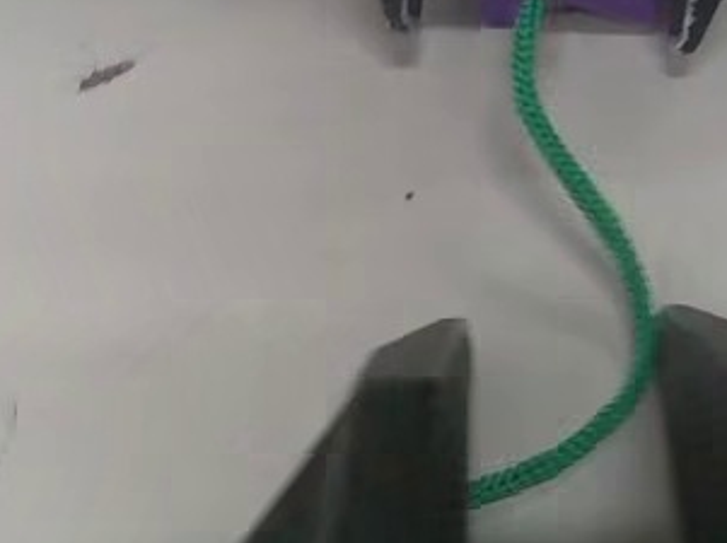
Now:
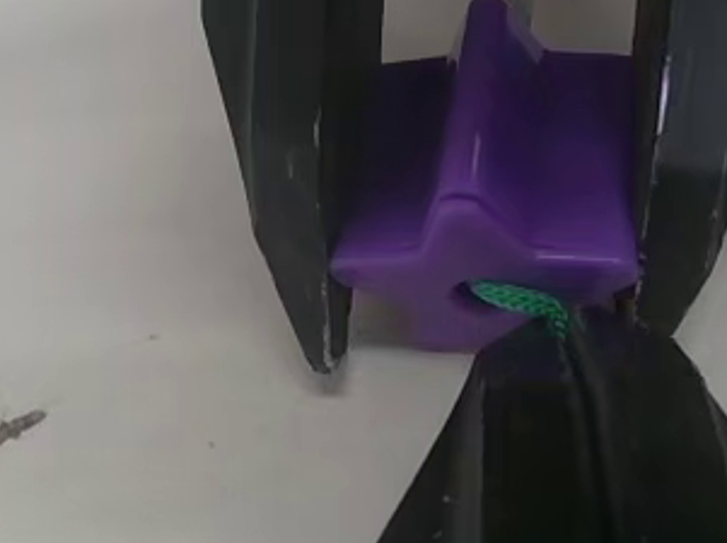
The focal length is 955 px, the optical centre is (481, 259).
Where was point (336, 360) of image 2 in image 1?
[412, 21]
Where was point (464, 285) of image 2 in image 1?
out of view
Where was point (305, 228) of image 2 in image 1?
out of view
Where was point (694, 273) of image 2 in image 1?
out of view
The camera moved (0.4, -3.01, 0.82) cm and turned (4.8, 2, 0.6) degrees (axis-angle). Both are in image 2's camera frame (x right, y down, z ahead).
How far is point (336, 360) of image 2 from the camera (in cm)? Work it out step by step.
In image 1: (412, 21)
Lens distortion: small
With the camera's turn undone = (412, 21) rotated by (-4.8, -2, -0.6) degrees = (378, 105)
Disparity in y = 105 - 360 = -255 px
Pixels from centre = 105 - 259 = -154 px
Depth = (focal length * move down - pixels from centre * move ahead) / disparity = (955 * (-3.01) - (-154) * 0.82) / (-255) = (-2874.55 - (-126.28)) / (-255) = -2748.27 / (-255) = 10.8 cm
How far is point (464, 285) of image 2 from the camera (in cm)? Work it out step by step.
In image 1: out of view, so can't triangulate
Estimated depth: about 10.0 cm
